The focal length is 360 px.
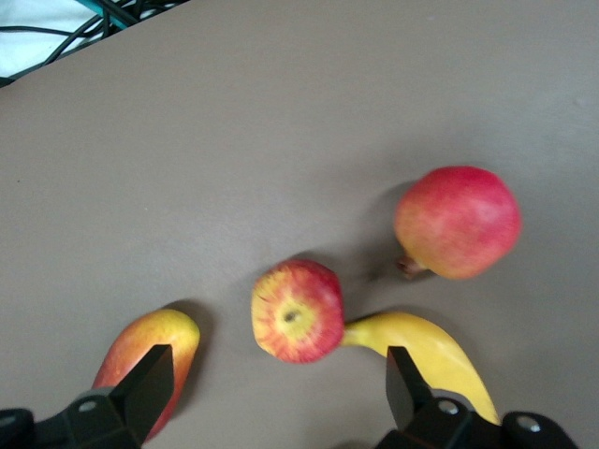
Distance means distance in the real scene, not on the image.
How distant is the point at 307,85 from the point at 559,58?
0.19 m

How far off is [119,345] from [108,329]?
5.9 centimetres

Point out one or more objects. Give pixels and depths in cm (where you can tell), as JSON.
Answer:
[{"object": "banana", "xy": [426, 351], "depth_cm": 25.8}, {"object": "apple", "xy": [296, 311], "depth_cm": 23.6}, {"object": "oval red-and-yellow fruit", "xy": [154, 341]}]

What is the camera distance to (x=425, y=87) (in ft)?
0.93

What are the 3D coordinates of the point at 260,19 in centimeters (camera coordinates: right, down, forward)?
(-3.4, -17.1, 29.4)

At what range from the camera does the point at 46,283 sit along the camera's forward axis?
0.32 meters

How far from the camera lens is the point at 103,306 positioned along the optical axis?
314mm

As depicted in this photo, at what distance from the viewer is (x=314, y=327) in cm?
23.5

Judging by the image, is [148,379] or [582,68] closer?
[148,379]

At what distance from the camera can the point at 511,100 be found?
278 mm

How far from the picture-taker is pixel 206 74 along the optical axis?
299 mm

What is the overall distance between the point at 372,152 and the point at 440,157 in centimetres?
5.3

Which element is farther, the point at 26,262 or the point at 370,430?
the point at 26,262

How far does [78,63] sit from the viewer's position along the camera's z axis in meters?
0.31

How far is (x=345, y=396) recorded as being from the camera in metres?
0.30

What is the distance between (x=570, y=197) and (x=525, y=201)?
33 millimetres

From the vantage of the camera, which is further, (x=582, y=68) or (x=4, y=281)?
(x=4, y=281)

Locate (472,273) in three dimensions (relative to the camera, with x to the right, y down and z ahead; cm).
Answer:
(10.7, 2.9, 22.9)
